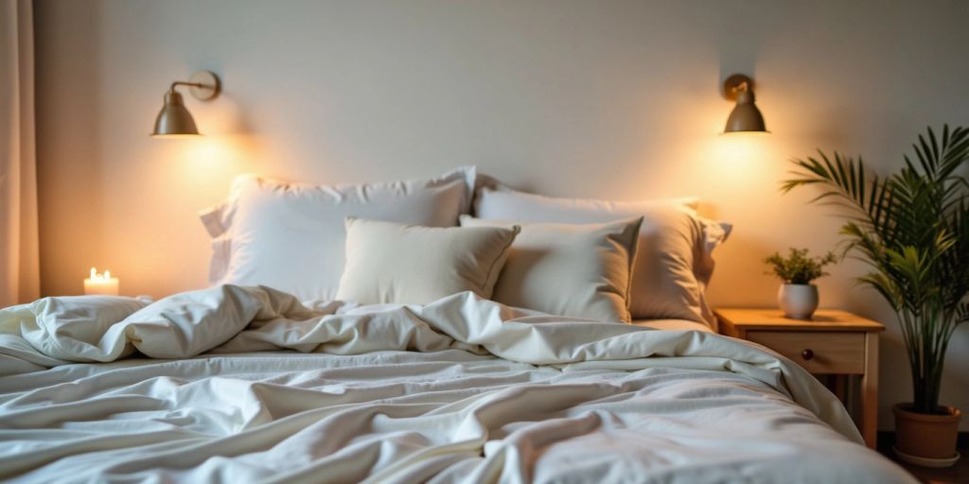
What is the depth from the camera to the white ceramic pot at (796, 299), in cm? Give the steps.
Opposite edges: (777, 300), (819, 300)
Actual span across the line of sight: about 15.6 cm
Span in pixels = 819 - 777 = 42 px
Focal length: about 770 px
Depth = focal length * actual span / span in pixels = 770 * 15.6 / 42 = 286.0 cm
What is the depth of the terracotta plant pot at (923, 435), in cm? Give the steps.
Opposite edges: (895, 435), (958, 435)
Actual span across the line of sight: about 24.1 cm
Span in pixels = 958 - 895 = 63 px
Depth = focal length * actual span / span in pixels = 770 * 24.1 / 63 = 294.6 cm
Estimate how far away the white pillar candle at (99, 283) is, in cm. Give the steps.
Opposite edges: (83, 281), (119, 281)
Actual span across the line of sight: about 14.6 cm
Span in pixels = 119 - 83 = 36 px
Depth = focal length * actual span / span in pixels = 770 * 14.6 / 36 = 312.3 cm
